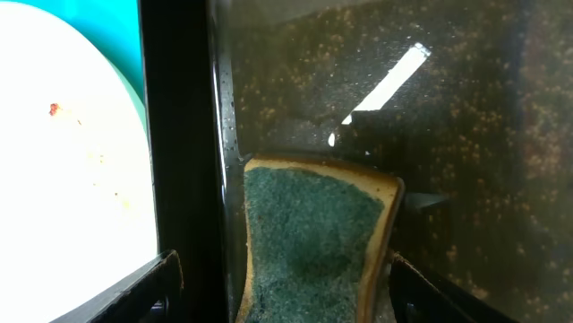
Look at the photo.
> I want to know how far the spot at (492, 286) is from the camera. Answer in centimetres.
Close to 10.5 cm.
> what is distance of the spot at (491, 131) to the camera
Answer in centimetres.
About 10.2 cm.
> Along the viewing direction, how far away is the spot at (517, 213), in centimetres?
Maybe 10.2 cm.
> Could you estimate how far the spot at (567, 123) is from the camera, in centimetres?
Approximately 9.5 cm.
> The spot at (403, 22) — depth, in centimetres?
The spot at (403, 22) sits about 10.7 cm away.
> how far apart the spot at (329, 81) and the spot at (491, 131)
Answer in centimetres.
6.1 cm
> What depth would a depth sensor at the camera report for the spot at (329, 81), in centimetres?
11.6 cm from the camera.
